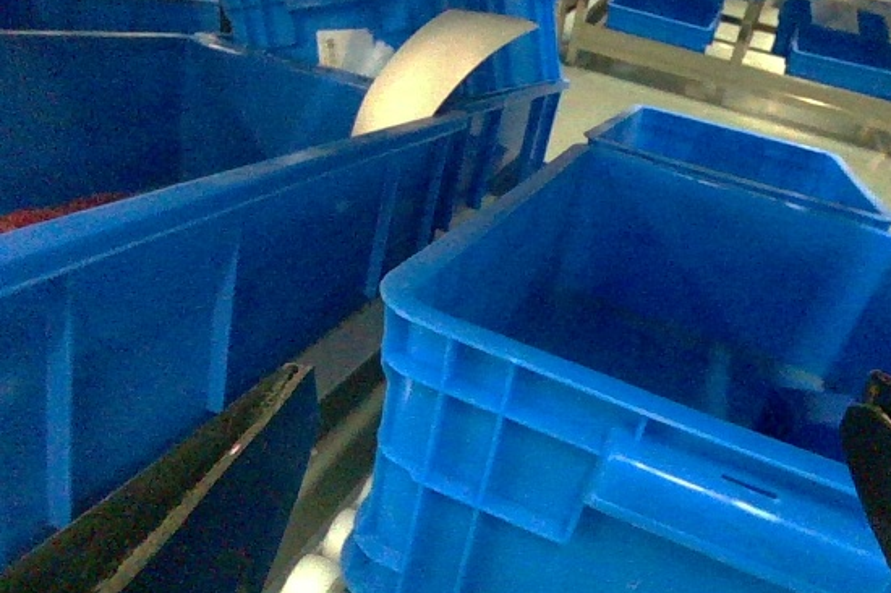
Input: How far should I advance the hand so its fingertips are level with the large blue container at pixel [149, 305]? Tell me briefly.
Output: Roughly 0.182 meters ahead of the tips.
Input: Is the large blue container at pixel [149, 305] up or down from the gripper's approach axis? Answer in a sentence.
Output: Move down.
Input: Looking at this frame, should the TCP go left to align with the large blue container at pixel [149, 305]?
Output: Yes.
